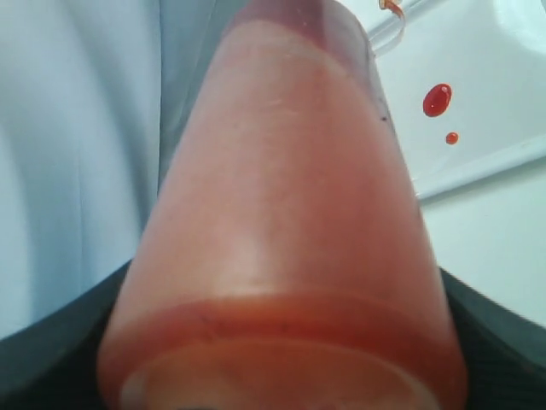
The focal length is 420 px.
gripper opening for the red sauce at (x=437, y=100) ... 1 inch
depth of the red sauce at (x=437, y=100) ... 16 inches
